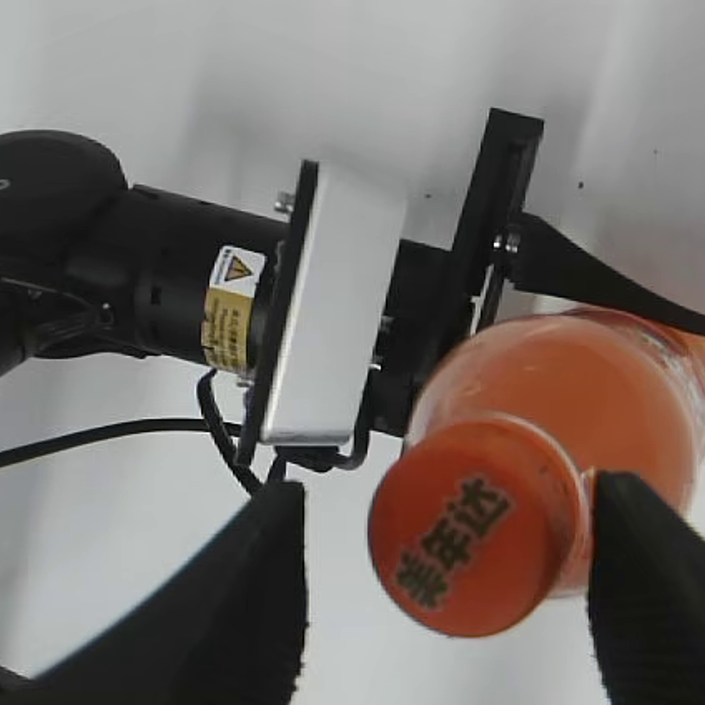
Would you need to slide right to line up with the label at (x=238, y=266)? no
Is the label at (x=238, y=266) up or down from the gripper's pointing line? down
